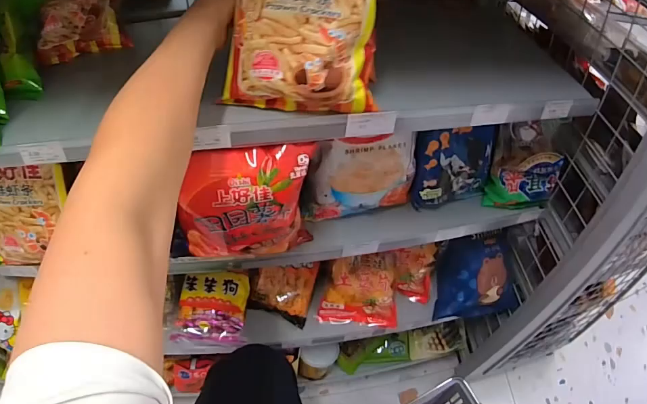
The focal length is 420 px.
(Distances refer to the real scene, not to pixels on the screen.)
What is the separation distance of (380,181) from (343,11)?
0.277 m

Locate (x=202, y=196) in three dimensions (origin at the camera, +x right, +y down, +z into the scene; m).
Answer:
(-0.119, -0.004, 0.402)

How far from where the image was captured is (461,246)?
730 millimetres

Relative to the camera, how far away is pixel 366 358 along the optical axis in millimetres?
937

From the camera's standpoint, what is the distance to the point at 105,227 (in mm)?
208

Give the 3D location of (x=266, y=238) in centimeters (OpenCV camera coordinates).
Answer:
(-6.4, 4.1, 46.7)

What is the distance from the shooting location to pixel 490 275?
71.0 cm

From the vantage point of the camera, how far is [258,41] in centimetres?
35.6

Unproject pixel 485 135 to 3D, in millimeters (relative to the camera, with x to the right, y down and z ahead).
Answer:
(245, -90, 585)

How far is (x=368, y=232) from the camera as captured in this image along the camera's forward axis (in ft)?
1.944

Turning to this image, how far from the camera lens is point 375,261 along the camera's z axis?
73.0 centimetres

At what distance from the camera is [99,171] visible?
0.224 m

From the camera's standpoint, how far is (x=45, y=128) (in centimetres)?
37.6
